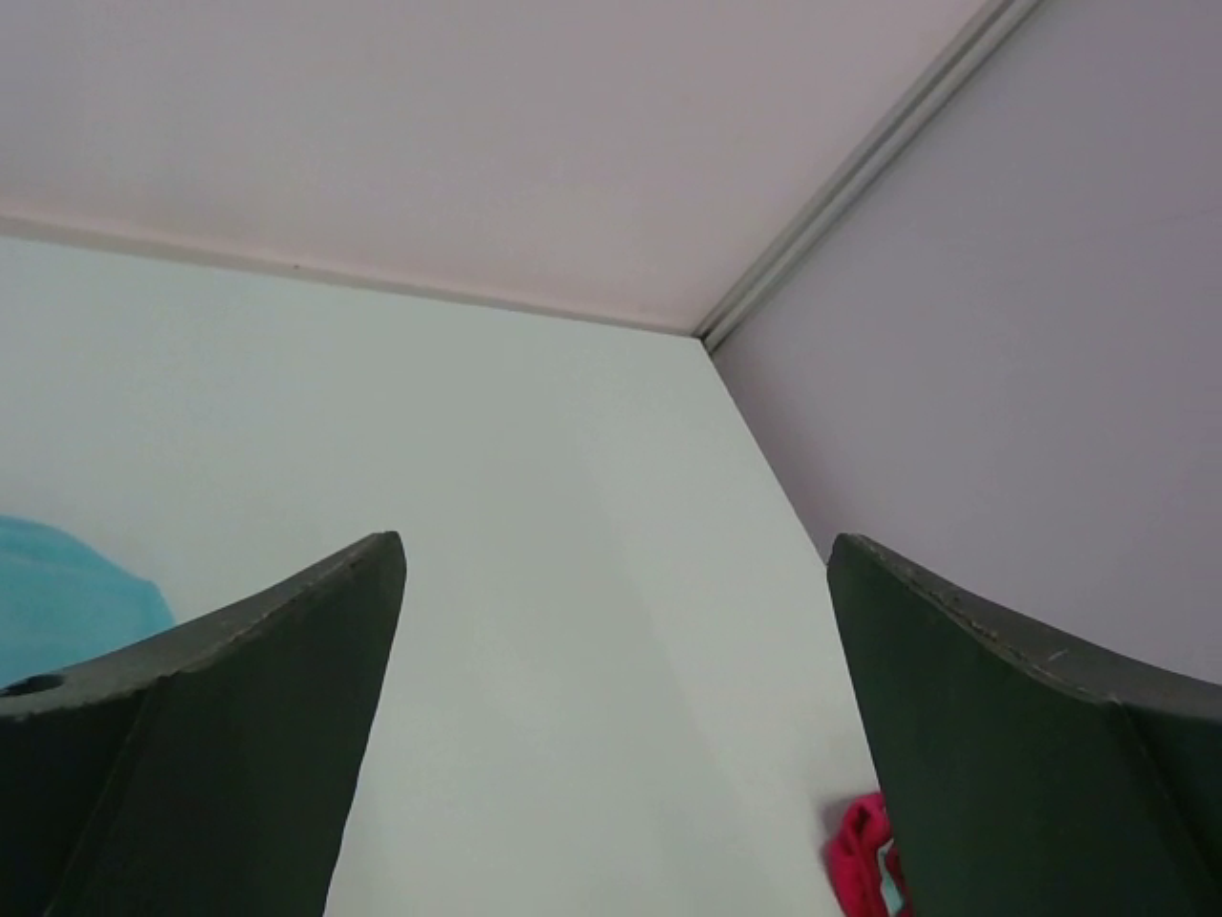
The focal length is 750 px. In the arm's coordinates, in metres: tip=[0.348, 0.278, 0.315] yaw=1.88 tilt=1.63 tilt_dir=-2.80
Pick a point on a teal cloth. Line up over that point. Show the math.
Teal cloth: pixel (73, 606)
Going straight down, the gripper lands at: (299, 886)
Error right in the picture ≈ -0.127 m
Error up in the picture ≈ 0.078 m
Picture right, in the arm's axes = (cos(yaw), sin(yaw)) = (cos(1.88), sin(1.88)) = (-0.304, 0.953)
Picture up, in the arm's axes = (-sin(yaw), cos(yaw)) = (-0.953, -0.304)
Move = error right · picture right + error up · picture up = -0.127 · (-0.304, 0.953) + 0.078 · (-0.953, -0.304) = (-0.036, -0.145) m
Goal = tip + move = (0.348, 0.278) + (-0.036, -0.145) = (0.312, 0.133) m
Length of the move = √((-0.036)² + (-0.145)²) = 0.149 m
Already lined up (within 0.02 m)? 0.149 ≥ 0.02, so no
